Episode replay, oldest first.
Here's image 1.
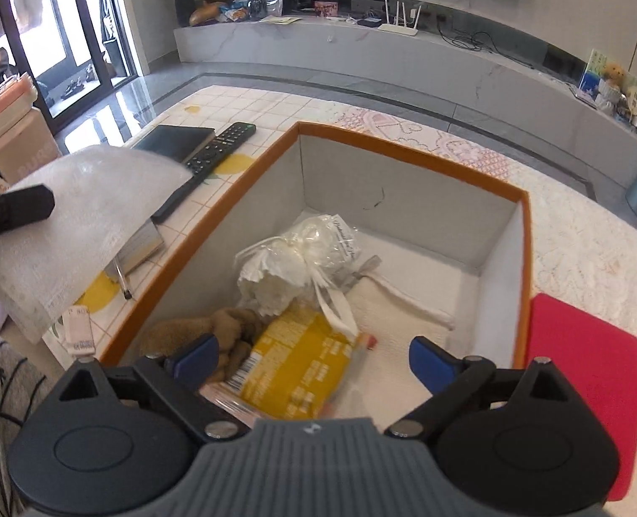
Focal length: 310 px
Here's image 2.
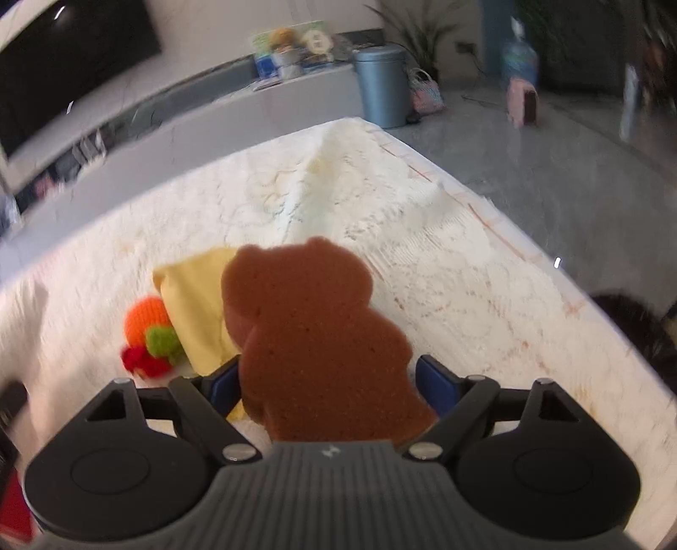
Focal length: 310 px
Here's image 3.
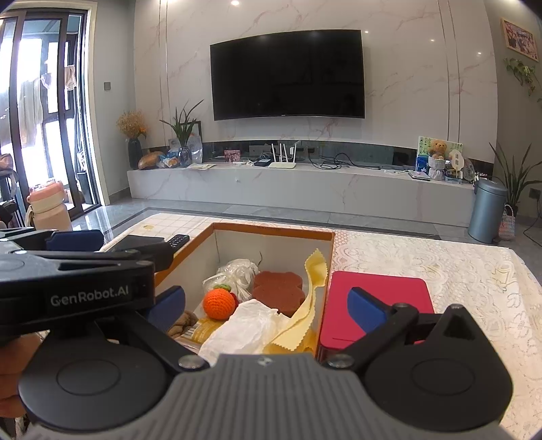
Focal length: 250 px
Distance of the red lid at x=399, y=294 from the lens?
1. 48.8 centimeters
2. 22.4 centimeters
2
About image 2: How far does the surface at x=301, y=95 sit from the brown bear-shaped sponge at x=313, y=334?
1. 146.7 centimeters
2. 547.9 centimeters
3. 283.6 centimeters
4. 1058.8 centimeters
1
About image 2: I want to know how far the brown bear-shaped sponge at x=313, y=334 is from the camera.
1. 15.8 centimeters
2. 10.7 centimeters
2
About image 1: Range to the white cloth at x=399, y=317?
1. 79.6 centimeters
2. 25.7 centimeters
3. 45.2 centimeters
2
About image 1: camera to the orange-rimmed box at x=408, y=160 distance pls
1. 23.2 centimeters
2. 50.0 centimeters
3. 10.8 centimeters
1
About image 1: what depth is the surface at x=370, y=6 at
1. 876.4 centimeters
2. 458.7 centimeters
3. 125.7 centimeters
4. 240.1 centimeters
3
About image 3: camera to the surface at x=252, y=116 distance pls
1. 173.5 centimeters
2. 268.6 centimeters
1
